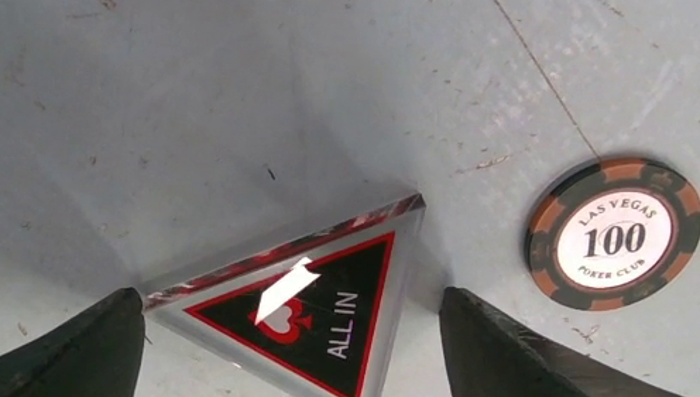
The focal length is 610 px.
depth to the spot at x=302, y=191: 13.7 cm
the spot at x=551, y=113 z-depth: 13.3 cm
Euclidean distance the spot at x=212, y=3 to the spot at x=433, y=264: 7.8 cm
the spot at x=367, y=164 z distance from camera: 13.5 cm
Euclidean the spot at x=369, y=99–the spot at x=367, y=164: 1.5 cm
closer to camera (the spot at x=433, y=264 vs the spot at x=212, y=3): the spot at x=212, y=3
